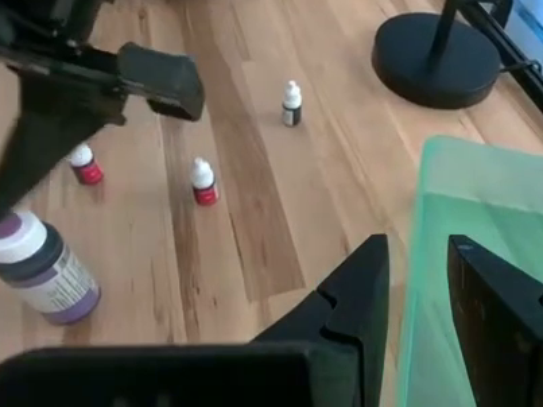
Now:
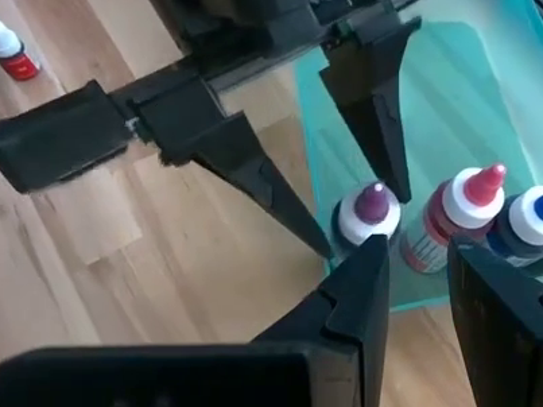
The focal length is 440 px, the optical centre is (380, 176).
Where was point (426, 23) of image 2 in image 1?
[538, 214]
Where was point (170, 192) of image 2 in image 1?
hidden
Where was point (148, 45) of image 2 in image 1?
[302, 192]
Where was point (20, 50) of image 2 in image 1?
[212, 183]
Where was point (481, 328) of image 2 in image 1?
on the gripper
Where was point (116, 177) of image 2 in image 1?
[252, 305]
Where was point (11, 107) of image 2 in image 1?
[190, 225]
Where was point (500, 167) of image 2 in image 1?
out of view
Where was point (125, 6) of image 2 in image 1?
[292, 156]
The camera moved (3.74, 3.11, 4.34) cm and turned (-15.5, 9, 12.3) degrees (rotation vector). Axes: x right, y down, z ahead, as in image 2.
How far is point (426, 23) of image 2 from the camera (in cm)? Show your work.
Same point in image 1: (538, 214)
Lens distortion: small
Without the rotation = (538, 214) rotated by (15.5, -9, -12.3) degrees = (458, 69)
Disparity in y = 69 - 23 = 46 px
Pixels from centre = 69 - 176 = -107 px
Depth = (focal length * move down - pixels from centre * move ahead) / disparity = (440 * 3.11 - (-107) * 4.34) / 46 = (1368.4 - (-464.38)) / 46 = 1832.78 / 46 = 39.8 cm
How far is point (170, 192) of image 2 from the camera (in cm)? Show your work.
Same point in image 1: hidden, so can't triangulate
Depth by eye ~ 28.3 cm
